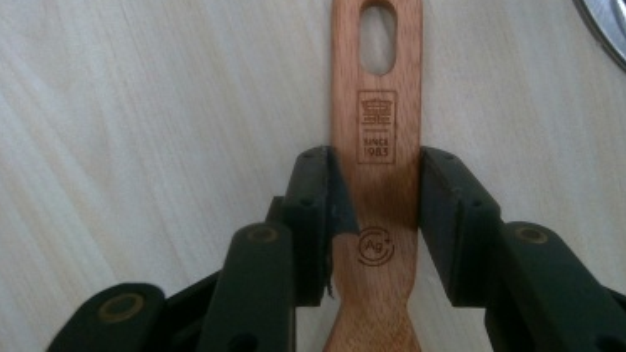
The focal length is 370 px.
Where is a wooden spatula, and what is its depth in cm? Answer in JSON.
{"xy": [376, 99], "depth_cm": 8.5}
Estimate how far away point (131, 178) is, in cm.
11.6
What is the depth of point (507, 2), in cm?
10.6
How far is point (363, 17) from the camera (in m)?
0.088
